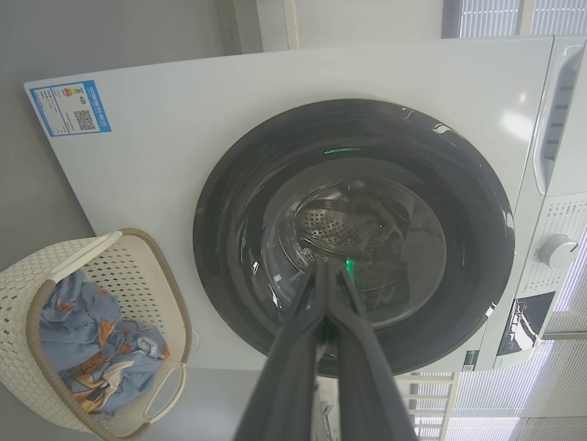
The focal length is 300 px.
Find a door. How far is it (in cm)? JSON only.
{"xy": [236, 203], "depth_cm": 42.4}
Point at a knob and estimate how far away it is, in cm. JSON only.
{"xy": [557, 251], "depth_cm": 46.1}
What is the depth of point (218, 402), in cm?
96.4
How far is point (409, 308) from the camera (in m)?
0.530
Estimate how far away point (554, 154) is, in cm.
40.2
